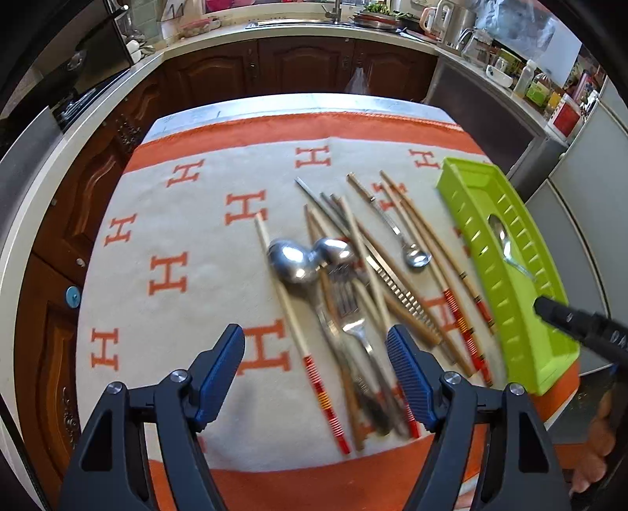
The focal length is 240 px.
As far as I can tell, pixel (138, 315) is 0.188 m from the camera.
Pixel (230, 158) is at a depth of 0.288 m.
Looking through the camera, pixel (477, 311) is about 0.209 m away.
From pixel (477, 311) to pixel (230, 158) it is 0.351 m.
Between pixel (148, 218) and pixel (293, 299), the greater distance from the camera belongs to pixel (148, 218).
